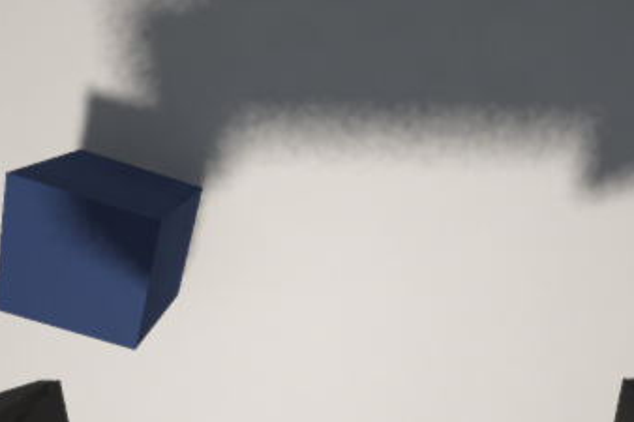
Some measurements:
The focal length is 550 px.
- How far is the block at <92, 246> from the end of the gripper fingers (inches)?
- 3 in away.
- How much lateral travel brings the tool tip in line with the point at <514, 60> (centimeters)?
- From here, 5 cm right.
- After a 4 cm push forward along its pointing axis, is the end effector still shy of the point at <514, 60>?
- Yes.
